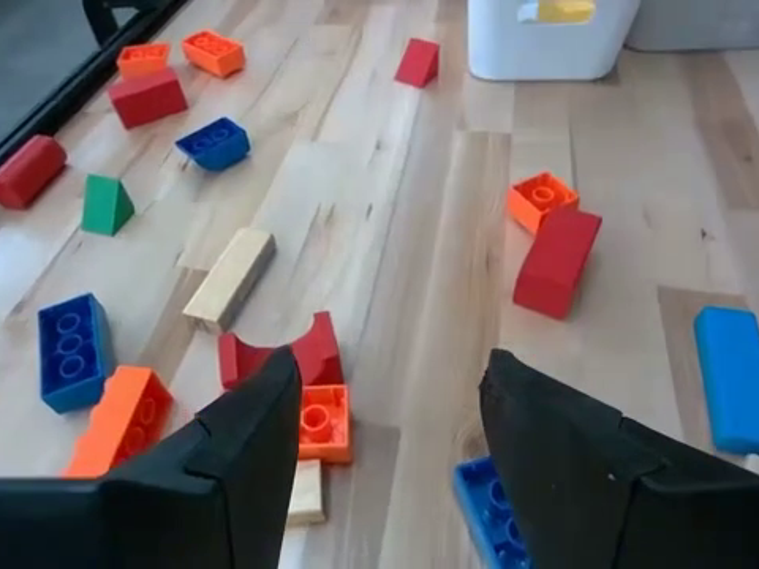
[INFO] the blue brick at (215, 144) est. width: 1.8 in
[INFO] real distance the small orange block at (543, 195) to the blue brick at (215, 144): 9.6 in
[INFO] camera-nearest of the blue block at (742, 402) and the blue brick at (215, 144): the blue block
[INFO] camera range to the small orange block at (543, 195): 12.9 in
